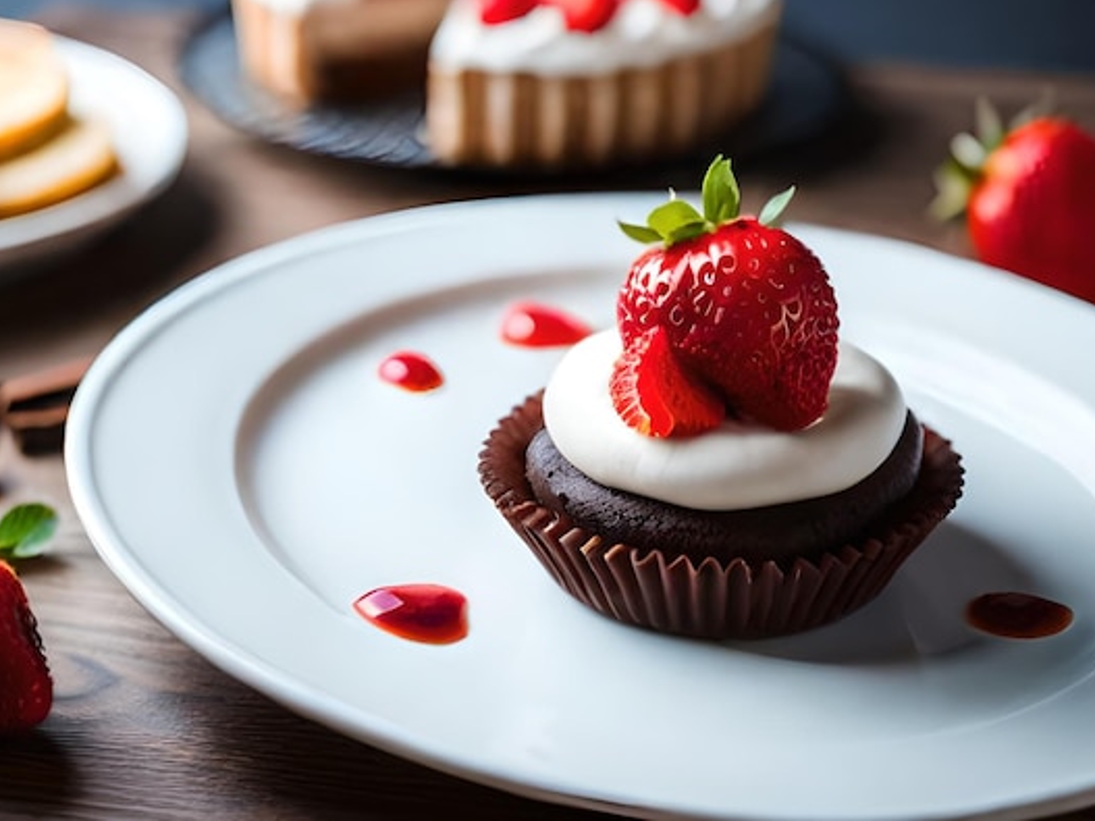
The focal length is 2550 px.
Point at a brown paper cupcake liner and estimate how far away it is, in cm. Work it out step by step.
Position in the image: (711, 580)
Edge pixels: (512, 526), (902, 564)
Span in pixels = sqrt((902 - 512)^2 + (564 - 526)^2) = 392 px
Actual span: about 5.8 cm
Distance = focal length * actual span / span in pixels = 2550 * 5.8 / 392 = 37.7 cm
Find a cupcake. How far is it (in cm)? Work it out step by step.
Position in the image: (719, 441)
Edge pixels: (624, 225), (807, 628)
Span in pixels = sqrt((807 - 624)^2 + (628 - 225)^2) = 443 px
Actual span: about 6.4 cm
Distance = focal length * actual span / span in pixels = 2550 * 6.4 / 443 = 36.8 cm
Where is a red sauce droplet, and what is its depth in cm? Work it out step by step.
Position in the image: (416, 612)
Edge pixels: (354, 603), (466, 620)
Span in pixels = sqrt((466 - 354)^2 + (620 - 603)^2) = 113 px
Actual span: about 1.7 cm
Distance = focal length * actual span / span in pixels = 2550 * 1.7 / 113 = 38.4 cm
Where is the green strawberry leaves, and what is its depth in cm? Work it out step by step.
Position in the image: (711, 213)
Edge pixels: (620, 229), (794, 188)
Span in pixels = sqrt((794 - 620)^2 + (229 - 188)^2) = 179 px
Actual span: about 2.6 cm
Distance = focal length * actual span / span in pixels = 2550 * 2.6 / 179 = 37.0 cm
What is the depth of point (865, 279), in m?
0.479
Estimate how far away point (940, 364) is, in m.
0.455
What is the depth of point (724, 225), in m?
0.372
